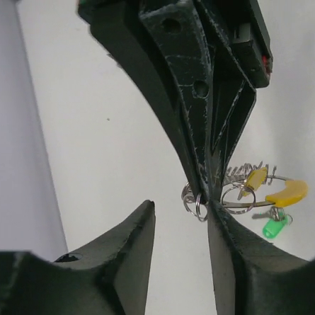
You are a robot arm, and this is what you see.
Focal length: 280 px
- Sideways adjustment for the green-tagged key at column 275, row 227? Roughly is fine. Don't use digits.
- Right by fourteen centimetres
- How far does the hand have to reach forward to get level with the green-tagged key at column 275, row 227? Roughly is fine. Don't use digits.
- Thirteen centimetres
